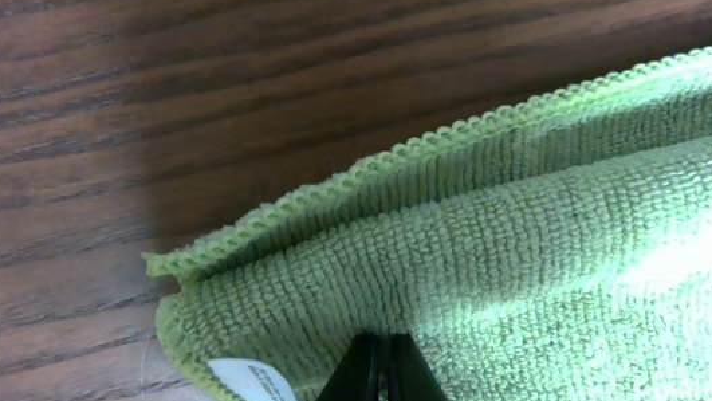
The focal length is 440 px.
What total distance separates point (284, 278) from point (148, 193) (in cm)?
3.1

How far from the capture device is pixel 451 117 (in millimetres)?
84

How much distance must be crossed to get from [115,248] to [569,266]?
0.089m

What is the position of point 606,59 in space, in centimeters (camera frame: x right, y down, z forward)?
(4.9, -2.8, 8.2)

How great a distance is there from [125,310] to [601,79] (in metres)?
0.105

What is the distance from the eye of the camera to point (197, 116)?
0.268ft

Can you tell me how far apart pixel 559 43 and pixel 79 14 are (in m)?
0.087

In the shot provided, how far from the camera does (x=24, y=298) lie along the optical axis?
8.9 cm

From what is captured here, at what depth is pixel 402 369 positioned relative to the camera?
0.075 metres

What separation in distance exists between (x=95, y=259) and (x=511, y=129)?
8.5 centimetres

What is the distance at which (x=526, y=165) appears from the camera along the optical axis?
8.5 centimetres

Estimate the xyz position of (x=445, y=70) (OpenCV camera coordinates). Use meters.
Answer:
(0.017, -0.025, 0.082)

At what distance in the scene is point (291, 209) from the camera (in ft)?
0.265

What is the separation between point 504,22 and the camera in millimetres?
80

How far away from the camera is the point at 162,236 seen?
8.7 centimetres

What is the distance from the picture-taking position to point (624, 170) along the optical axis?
8.2cm

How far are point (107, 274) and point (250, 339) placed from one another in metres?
0.032

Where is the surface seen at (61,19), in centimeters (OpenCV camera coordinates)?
(-5.0, -3.1, 7.6)
